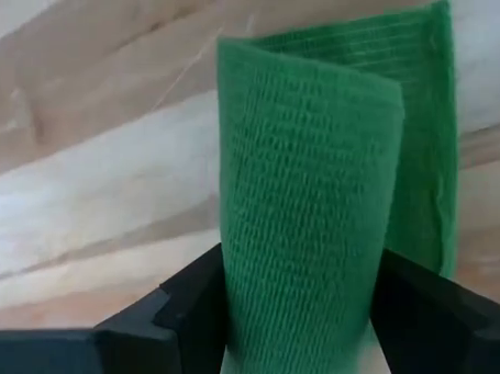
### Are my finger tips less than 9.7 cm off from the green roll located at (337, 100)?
Yep

